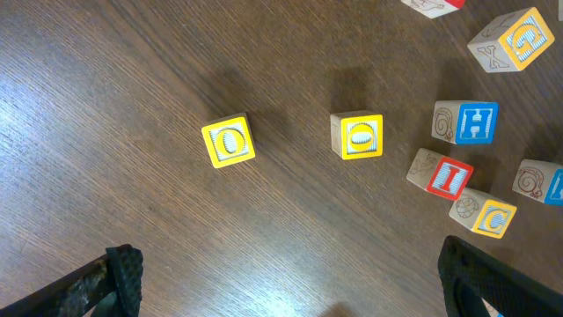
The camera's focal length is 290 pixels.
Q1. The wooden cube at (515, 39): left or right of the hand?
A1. Right

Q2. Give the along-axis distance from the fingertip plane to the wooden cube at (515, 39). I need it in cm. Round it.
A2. Around 14 cm

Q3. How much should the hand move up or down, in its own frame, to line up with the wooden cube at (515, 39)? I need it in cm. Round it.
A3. Up 6 cm

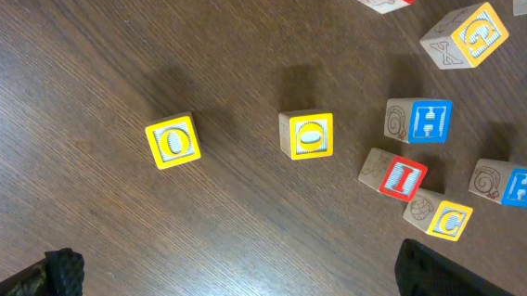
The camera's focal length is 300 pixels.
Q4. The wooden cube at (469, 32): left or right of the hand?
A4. Right

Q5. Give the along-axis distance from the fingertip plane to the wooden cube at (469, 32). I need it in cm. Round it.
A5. Around 15 cm

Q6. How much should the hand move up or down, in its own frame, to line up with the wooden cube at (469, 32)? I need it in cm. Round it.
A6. Up 6 cm

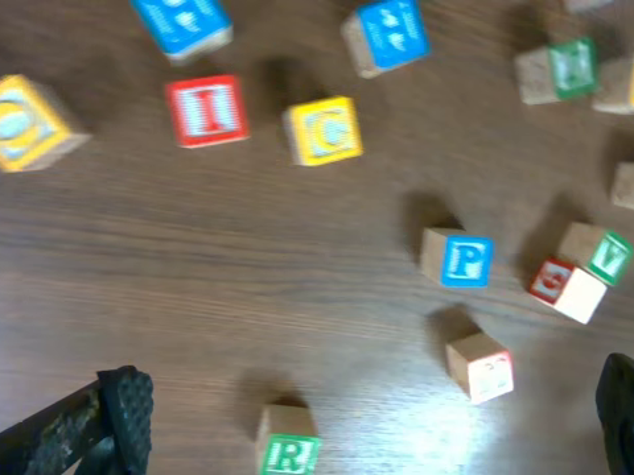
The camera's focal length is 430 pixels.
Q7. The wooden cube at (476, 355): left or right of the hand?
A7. Right

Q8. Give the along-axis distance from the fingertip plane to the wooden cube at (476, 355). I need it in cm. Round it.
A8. Around 15 cm

